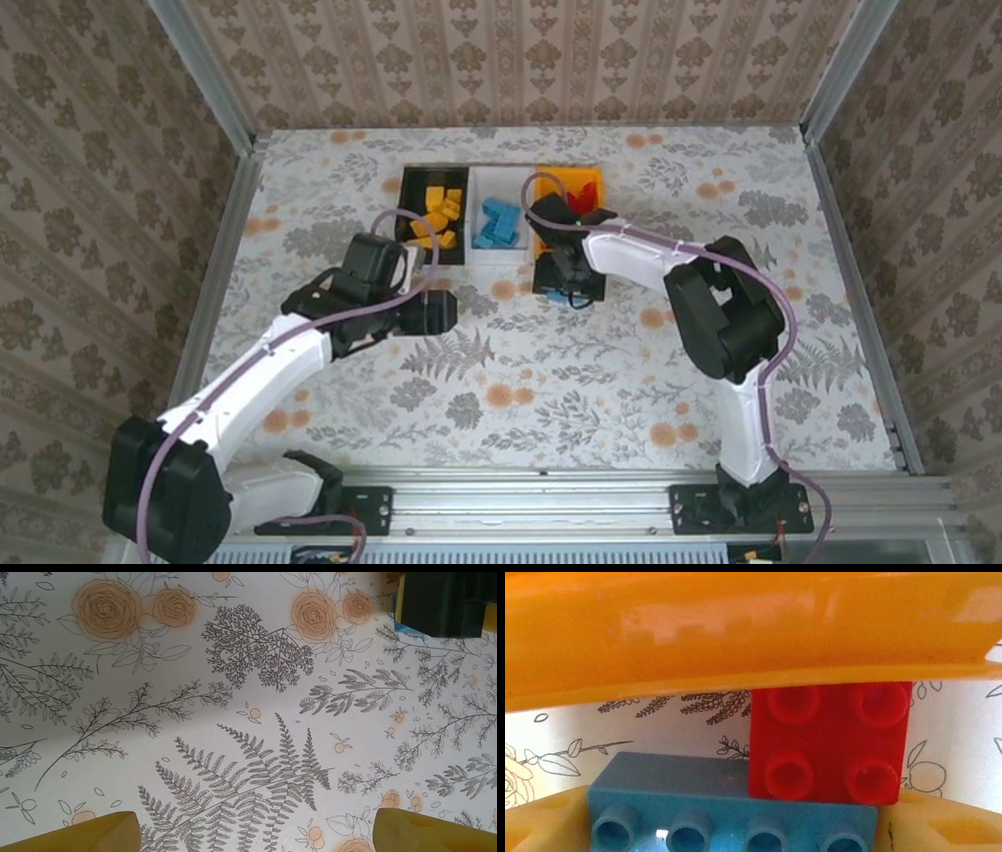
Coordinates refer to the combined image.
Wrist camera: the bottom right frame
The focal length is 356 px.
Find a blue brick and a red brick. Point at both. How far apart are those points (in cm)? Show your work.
Blue brick: pixel (732, 828), depth ≈ 7.6 cm
Red brick: pixel (827, 742), depth ≈ 7.1 cm
Gap across the image ≈ 2.7 cm
Depth gap = 7.6 - 7.1 = 0.5 cm
Total distance = sqrt(gap across the image^2 + depth gap^2) = sqrt(2.7^2 + 0.5^2) = 2.7 cm
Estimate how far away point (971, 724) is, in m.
0.088
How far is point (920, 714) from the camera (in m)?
0.089
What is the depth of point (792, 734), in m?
0.072
